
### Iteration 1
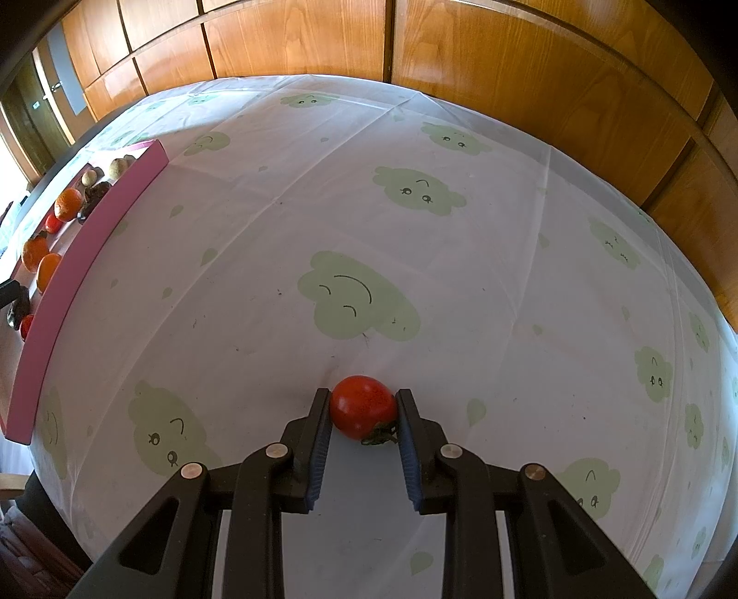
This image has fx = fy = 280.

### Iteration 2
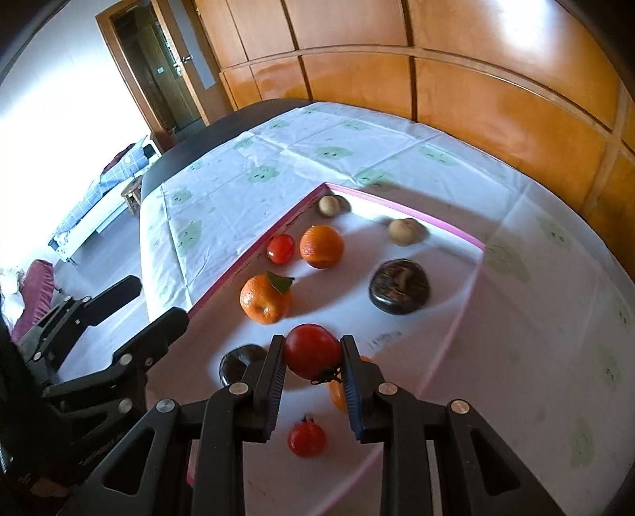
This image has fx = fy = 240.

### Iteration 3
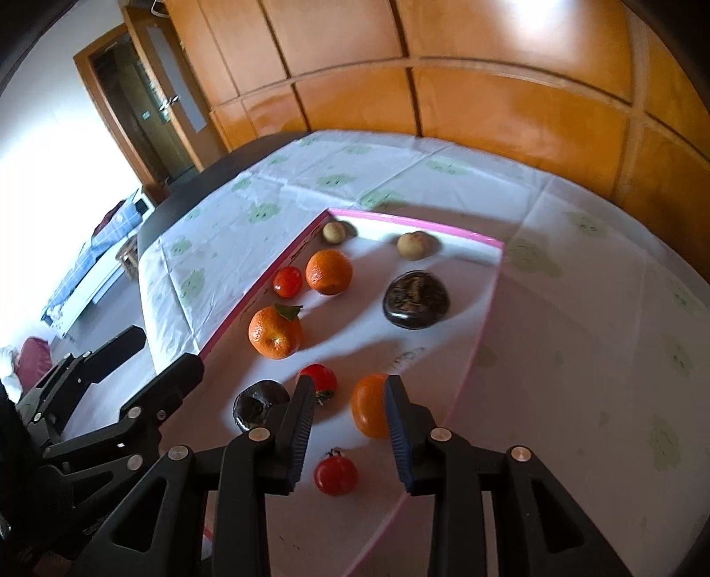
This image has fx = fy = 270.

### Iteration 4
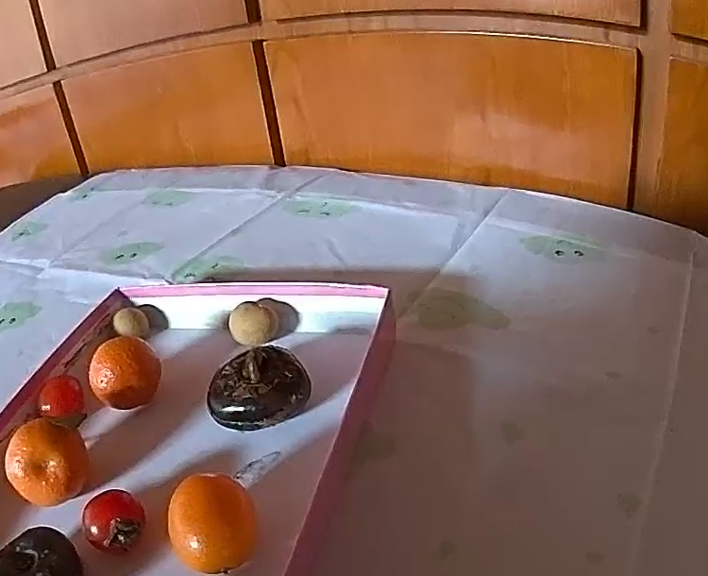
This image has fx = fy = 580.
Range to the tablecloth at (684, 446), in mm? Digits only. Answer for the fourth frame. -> 242
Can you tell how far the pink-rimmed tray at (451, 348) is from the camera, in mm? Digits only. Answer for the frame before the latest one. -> 185
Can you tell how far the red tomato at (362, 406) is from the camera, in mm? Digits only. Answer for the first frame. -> 103
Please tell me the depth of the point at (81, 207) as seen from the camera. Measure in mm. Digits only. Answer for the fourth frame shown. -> 639
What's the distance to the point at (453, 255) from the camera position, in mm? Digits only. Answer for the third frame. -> 231
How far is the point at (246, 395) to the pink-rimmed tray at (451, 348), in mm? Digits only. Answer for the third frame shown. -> 149
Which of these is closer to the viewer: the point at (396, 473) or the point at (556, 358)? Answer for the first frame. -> point at (396, 473)
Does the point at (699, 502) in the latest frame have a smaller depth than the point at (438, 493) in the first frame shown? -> no
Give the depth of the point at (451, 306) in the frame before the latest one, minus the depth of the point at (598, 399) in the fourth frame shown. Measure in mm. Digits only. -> -68
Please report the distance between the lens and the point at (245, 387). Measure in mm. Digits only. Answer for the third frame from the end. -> 77
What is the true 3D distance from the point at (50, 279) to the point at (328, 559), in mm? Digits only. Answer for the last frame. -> 397
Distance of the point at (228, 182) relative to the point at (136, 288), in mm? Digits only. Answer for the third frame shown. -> 1571
